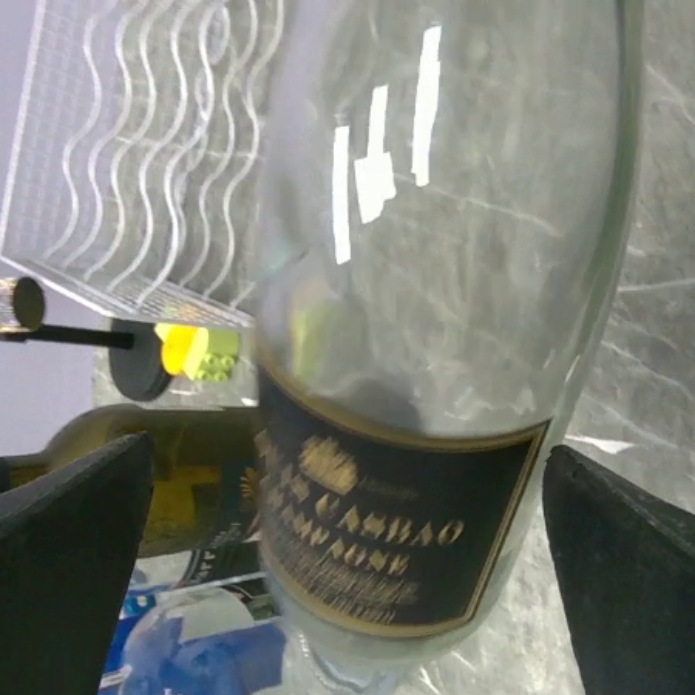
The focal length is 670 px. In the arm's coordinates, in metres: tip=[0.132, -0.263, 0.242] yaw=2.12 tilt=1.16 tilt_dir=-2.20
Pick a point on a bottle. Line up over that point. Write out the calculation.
Bottle: pixel (437, 436)
Going straight down, the gripper lands at: (347, 453)
Error right in the image ≈ 0.022 m
Error up in the image ≈ 0.004 m
Image right, in the arm's axes = (cos(yaw), sin(yaw)) = (cos(2.12), sin(2.12)) = (-0.522, 0.853)
Image up, in the arm's axes = (-sin(yaw), cos(yaw)) = (-0.853, -0.522)
Move = error right · image right + error up · image up = 0.022 · (-0.522, 0.853) + 0.004 · (-0.853, -0.522) = (-0.015, 0.017) m
Goal = tip + move = (0.132, -0.263) + (-0.015, 0.017) = (0.117, -0.246) m
Length of the move = √((-0.015)² + 0.017²) = 0.023 m
Already lined up (within 0.02 m)? 0.023 ≥ 0.02, so no
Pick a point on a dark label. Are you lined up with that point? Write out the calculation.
Dark label: pixel (388, 505)
Going straight down, the gripper lands at: (347, 453)
Error right in the image ≈ 0.007 m
Error up in the image ≈ -0.011 m
Image right, in the arm's axes = (cos(yaw), sin(yaw)) = (cos(2.12), sin(2.12)) = (-0.522, 0.853)
Image up, in the arm's axes = (-sin(yaw), cos(yaw)) = (-0.853, -0.522)
Move = error right · image right + error up · image up = 0.007 · (-0.522, 0.853) + (-0.011) · (-0.853, -0.522) = (0.006, 0.012) m
Goal = tip + move = (0.132, -0.263) + (0.006, 0.012) = (0.138, -0.251) m
Length of the move = √(0.006² + 0.012²) = 0.013 m
Lined up (within 0.02 m)? 0.013 < 0.02, so yes
